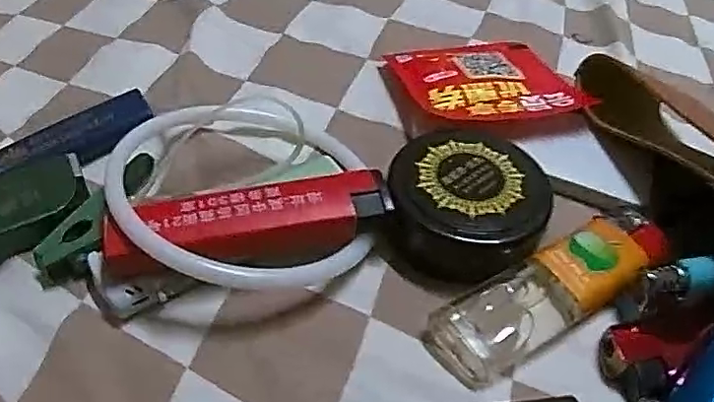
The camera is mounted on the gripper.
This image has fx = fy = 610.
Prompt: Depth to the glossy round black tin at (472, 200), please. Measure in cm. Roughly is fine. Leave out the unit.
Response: 16

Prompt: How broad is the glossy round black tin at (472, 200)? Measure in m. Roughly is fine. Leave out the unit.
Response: 0.04

